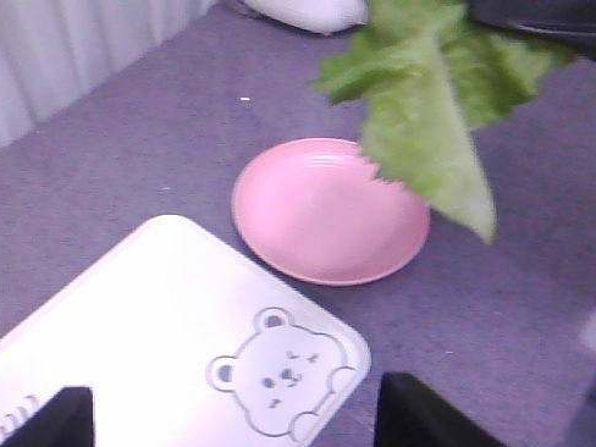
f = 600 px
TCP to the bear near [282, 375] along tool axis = 0.353 meters
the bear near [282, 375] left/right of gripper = right
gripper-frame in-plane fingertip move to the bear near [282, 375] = right: 0.050 meters and down: 0.212 meters
